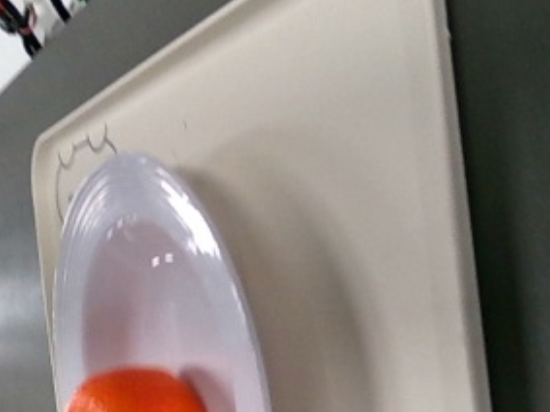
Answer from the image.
the surface at (309, 195) observed depth (cm) = 29
camera-to-surface at (271, 354) distance (cm) = 31
the surface at (218, 290) z distance from camera (cm) = 27
the surface at (74, 61) z-depth (cm) = 49
